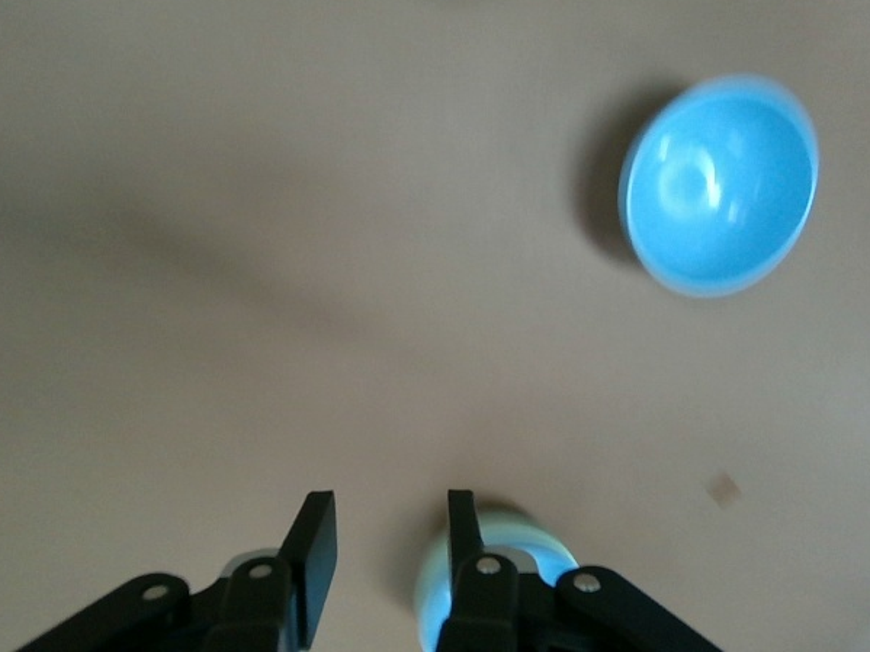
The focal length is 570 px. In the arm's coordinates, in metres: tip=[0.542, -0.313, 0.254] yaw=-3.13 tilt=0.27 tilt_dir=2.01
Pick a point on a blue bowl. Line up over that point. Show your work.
Blue bowl: pixel (718, 183)
Where the gripper would land: (369, 277)
Error right in the image ≈ 0.255 m
Error up in the image ≈ 0.061 m
Image right, in the arm's axes = (cos(yaw), sin(yaw)) = (cos(-3.13), sin(-3.13)) = (-1.000, -0.012)
Image up, in the arm's axes = (-sin(yaw), cos(yaw)) = (0.012, -1.000)
Move = error right × image right + error up × image up = 0.255 × (-1.000, -0.012) + 0.061 × (0.012, -1.000) = (-0.254, -0.064) m
Target = tip + move = (0.542, -0.313) + (-0.254, -0.064) = (0.288, -0.377) m
Distance to move = √((-0.254)² + (-0.064)²) = 0.262 m
Already lined up (within 0.02 m)? 0.262 ≥ 0.02, so no
